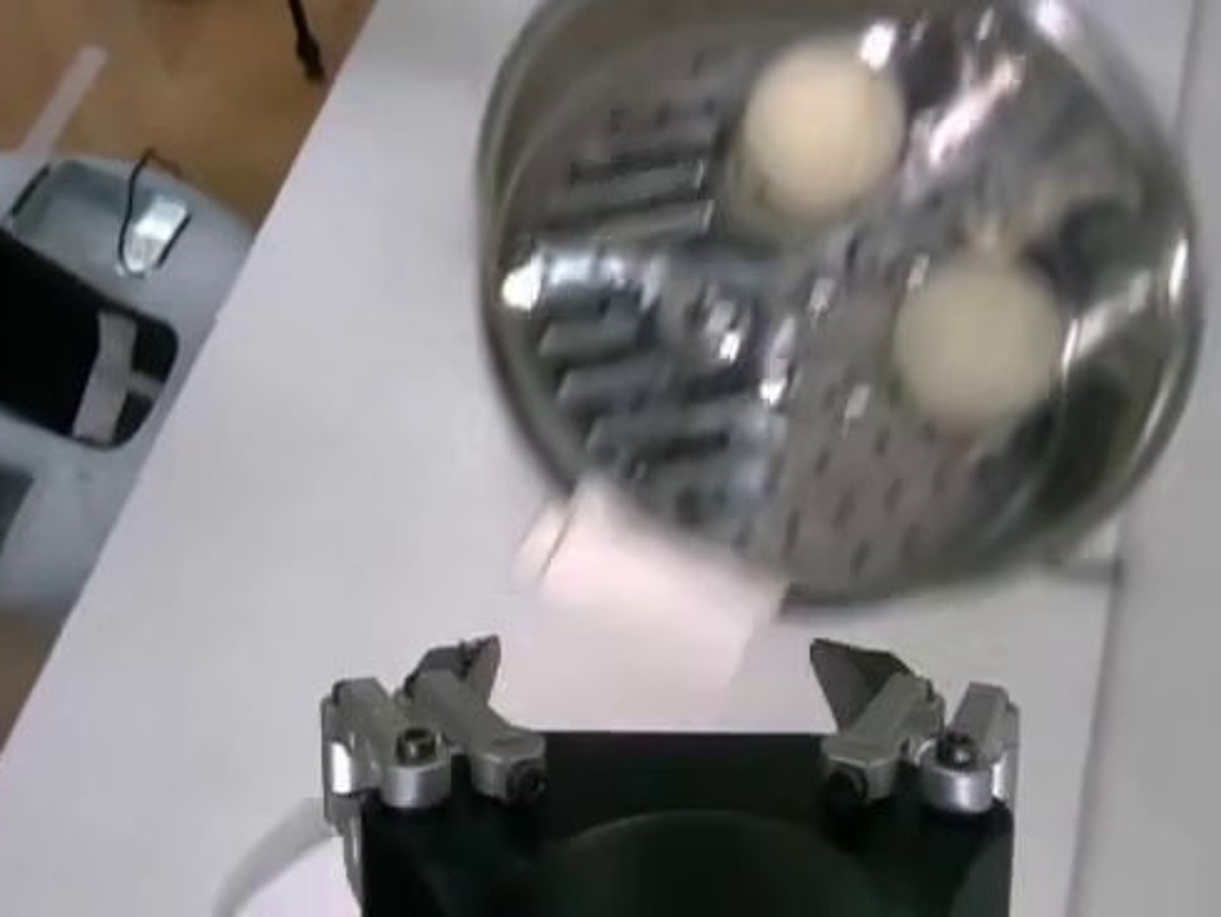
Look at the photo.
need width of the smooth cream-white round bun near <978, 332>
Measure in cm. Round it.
around 7 cm
